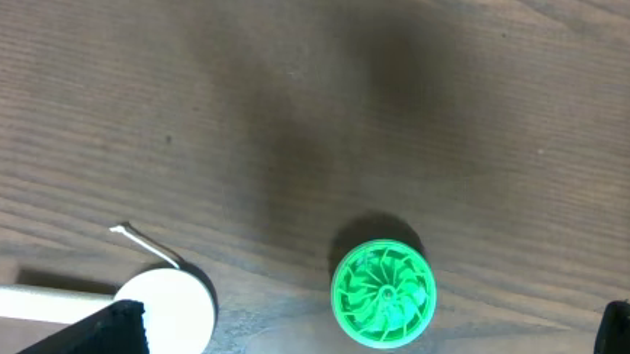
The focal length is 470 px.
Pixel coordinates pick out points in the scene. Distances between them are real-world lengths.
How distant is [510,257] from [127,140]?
22.1 centimetres

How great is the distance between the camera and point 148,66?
0.27 m

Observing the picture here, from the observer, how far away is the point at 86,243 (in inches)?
10.13

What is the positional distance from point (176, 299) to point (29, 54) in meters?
0.16

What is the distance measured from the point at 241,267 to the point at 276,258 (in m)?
0.02

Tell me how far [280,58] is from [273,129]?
43 mm

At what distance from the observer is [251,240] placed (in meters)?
0.26

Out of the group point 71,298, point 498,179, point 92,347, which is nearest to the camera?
point 92,347

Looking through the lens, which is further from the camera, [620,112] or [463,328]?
[620,112]

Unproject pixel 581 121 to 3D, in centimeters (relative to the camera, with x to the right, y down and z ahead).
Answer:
(16.1, -3.4, 26.9)

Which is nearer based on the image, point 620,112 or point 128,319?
point 128,319

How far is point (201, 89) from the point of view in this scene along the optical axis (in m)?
0.27

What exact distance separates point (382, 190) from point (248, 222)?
0.245 feet

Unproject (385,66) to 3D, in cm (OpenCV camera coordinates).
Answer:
(4.2, -6.6, 27.5)

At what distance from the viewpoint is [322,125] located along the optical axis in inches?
10.56

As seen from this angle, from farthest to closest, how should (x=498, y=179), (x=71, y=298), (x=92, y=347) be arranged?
1. (x=498, y=179)
2. (x=71, y=298)
3. (x=92, y=347)

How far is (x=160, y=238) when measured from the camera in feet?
0.84

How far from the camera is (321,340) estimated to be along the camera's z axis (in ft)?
0.81

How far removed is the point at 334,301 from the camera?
229 millimetres

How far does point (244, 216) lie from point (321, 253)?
0.05m

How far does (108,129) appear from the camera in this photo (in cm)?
26.8

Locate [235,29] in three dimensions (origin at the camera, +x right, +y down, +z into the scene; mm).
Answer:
(-46, -86, 279)

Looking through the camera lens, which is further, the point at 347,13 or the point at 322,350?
the point at 347,13
